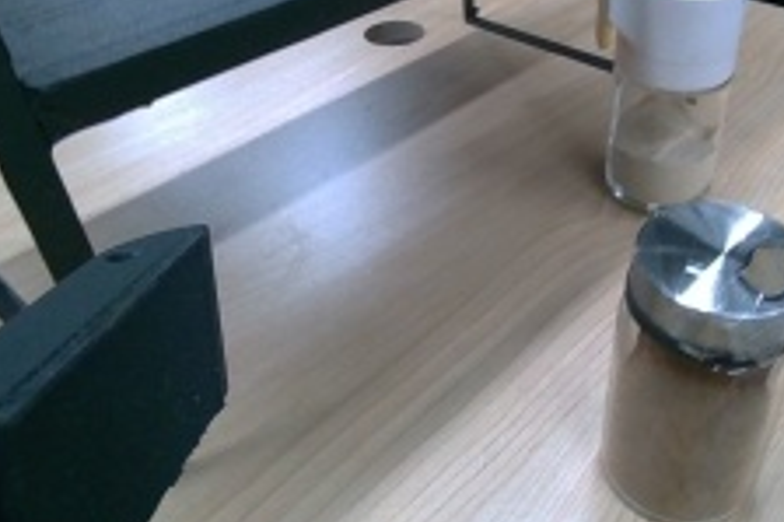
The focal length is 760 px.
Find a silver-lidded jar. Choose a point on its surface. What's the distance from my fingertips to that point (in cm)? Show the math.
Where the fingertips would meet: at (566, 247), depth ~ 11.2 cm
Silver-lidded jar: at (722, 278), depth ~ 26.4 cm
Forward = object depth - fingertip depth = 26.4 - 11.2 = 15.2 cm
Right of the fingertips ~ 6.9 cm
Down from the fingertips ~ 2.0 cm
Total distance = sqrt(forward**2 + right**2 + down**2) = sqrt(15.2**2 + 6.9**2 + 2.0**2) = 16.8 cm
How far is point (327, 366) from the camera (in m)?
0.405
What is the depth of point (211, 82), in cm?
67.7
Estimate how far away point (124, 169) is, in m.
0.565
